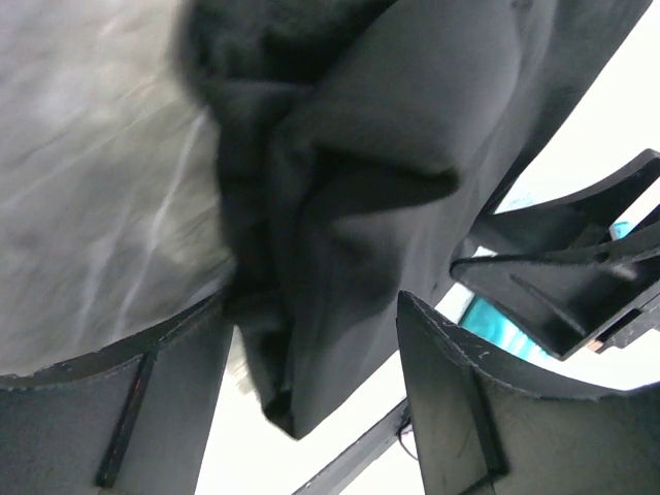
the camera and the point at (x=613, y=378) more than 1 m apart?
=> No
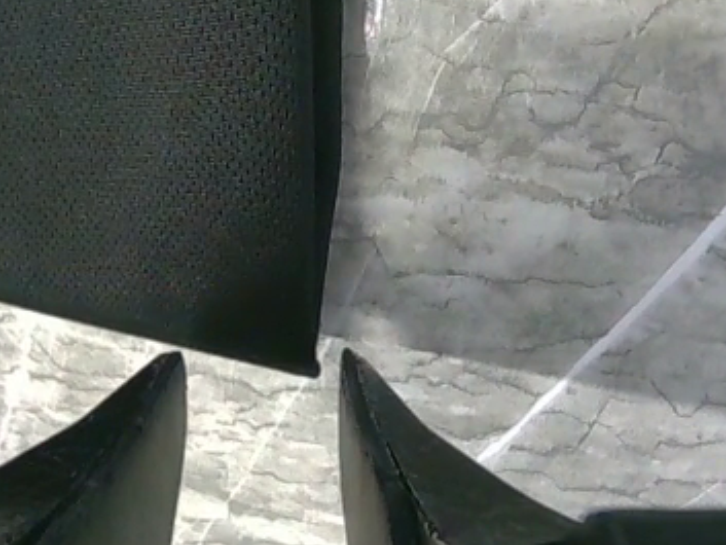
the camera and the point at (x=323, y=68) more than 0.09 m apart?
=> Yes
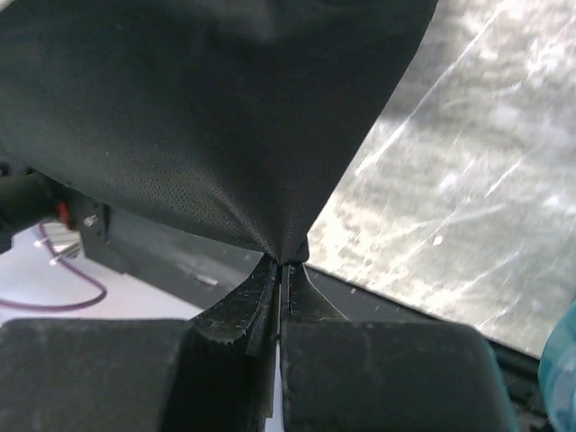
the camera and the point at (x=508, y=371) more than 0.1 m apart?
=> Yes
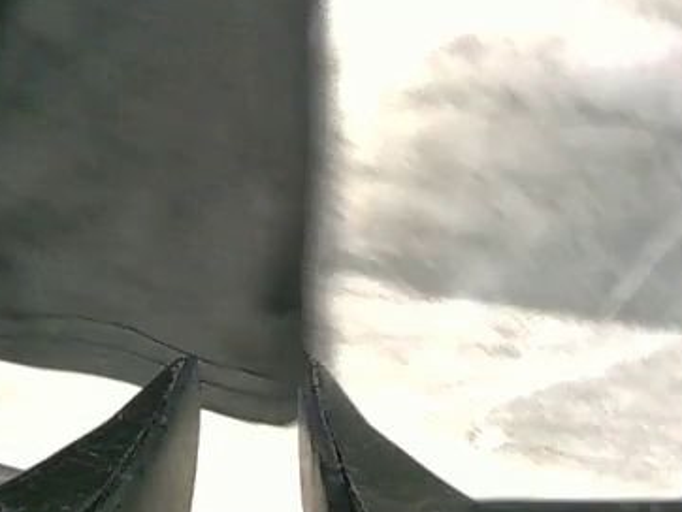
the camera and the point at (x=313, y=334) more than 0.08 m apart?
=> Yes
